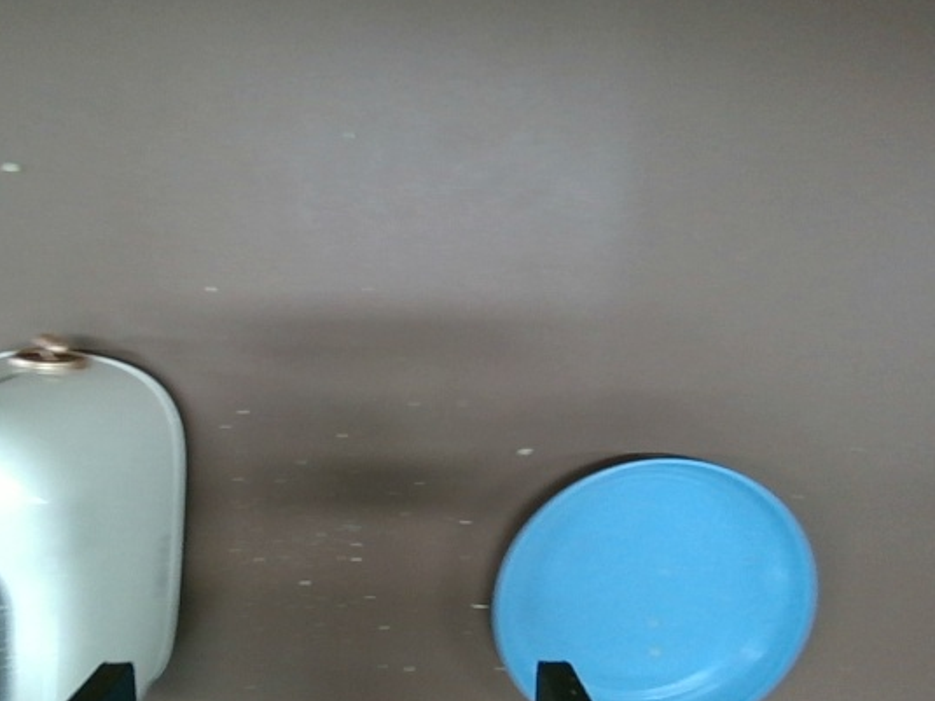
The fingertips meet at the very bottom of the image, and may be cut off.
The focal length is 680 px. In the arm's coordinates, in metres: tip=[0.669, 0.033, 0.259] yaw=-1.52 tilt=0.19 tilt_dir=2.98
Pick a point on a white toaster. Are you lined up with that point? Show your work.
White toaster: pixel (20, 499)
Spot straight below the gripper: (381, 404)
Error right in the image ~ -0.140 m
Error up in the image ~ 0.003 m
Image right, in the arm's axes = (cos(yaw), sin(yaw)) = (cos(-1.52), sin(-1.52)) = (0.051, -0.999)
Image up, in the arm's axes = (-sin(yaw), cos(yaw)) = (0.999, 0.051)
Move = error right * image right + error up * image up = -0.140 * (0.051, -0.999) + 0.003 * (0.999, 0.051) = (-0.004, 0.140) m
Target = tip + move = (0.669, 0.033) + (-0.004, 0.140) = (0.665, 0.173) m
Distance to move = sqrt((-0.004)**2 + 0.140**2) = 0.140 m
Lined up (within 0.02 m)? 0.140 >= 0.02, so no
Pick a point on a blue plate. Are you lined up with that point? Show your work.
Blue plate: pixel (661, 577)
Spot straight below the gripper: (381, 404)
Error right in the image ~ 0.179 m
Error up in the image ~ -0.116 m
Image right, in the arm's axes = (cos(yaw), sin(yaw)) = (cos(-1.52), sin(-1.52)) = (0.051, -0.999)
Image up, in the arm's axes = (-sin(yaw), cos(yaw)) = (0.999, 0.051)
Move = error right * image right + error up * image up = 0.179 * (0.051, -0.999) + (-0.116) * (0.999, 0.051) = (-0.107, -0.185) m
Target = tip + move = (0.669, 0.033) + (-0.107, -0.185) = (0.562, -0.152) m
Distance to move = sqrt((-0.107)**2 + (-0.185)**2) = 0.214 m
Lined up (within 0.02 m)? 0.214 >= 0.02, so no
